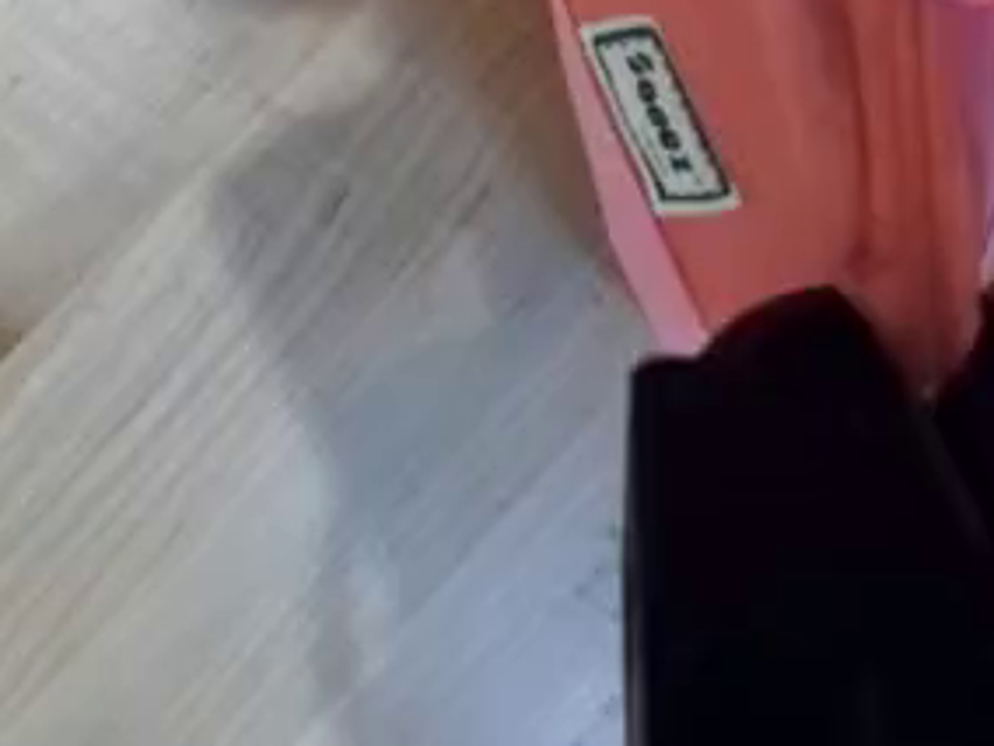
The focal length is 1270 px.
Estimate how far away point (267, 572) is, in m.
0.246
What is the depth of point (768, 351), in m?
0.168
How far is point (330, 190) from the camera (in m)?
0.240
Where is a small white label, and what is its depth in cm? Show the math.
Position in the image: (691, 190)
Edge pixels: (618, 19), (699, 212)
Size in pixels = sqrt((699 - 618)**2 + (212 - 19)**2) = 209 px
Real size ~ 3.2 cm
Distance from the camera = focal length * real size / size in pixels = 1270 * 3.2 / 209 = 19.4 cm
